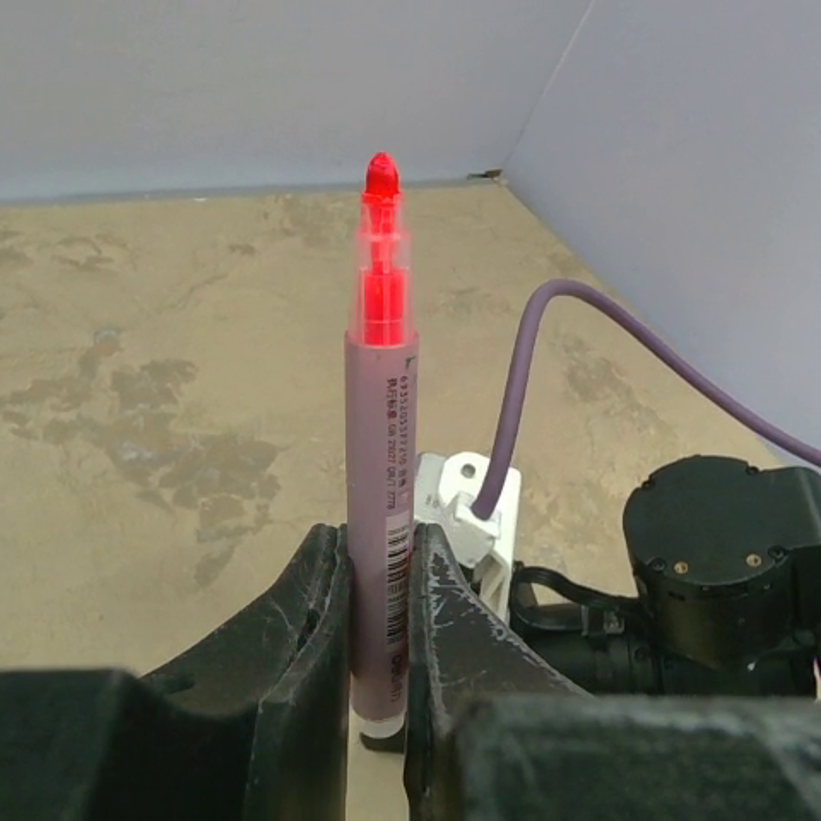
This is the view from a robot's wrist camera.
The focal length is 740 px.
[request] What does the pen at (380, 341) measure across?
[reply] 0.011 meters
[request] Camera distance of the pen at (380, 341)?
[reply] 0.106 meters
